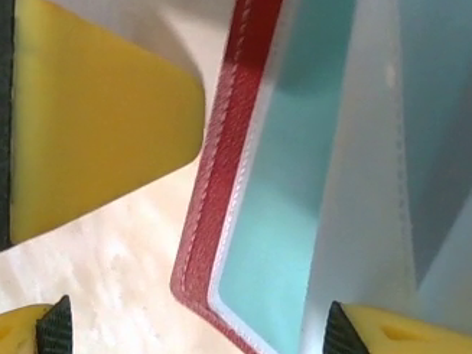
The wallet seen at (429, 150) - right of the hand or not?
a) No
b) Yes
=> b)
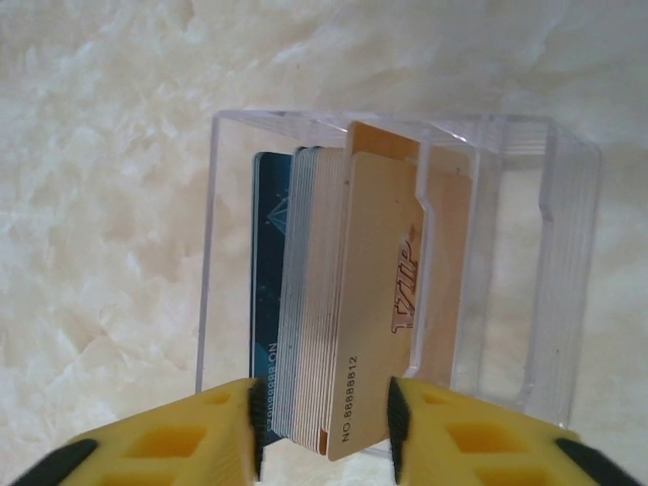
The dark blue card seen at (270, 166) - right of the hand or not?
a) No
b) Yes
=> a)
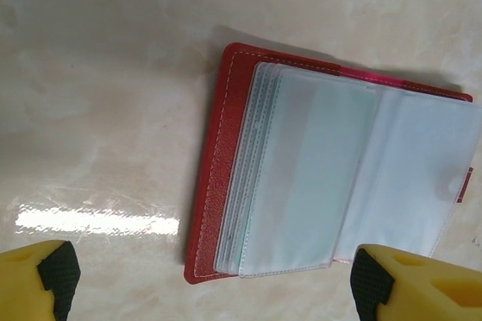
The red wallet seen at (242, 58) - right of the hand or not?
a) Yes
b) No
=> a)
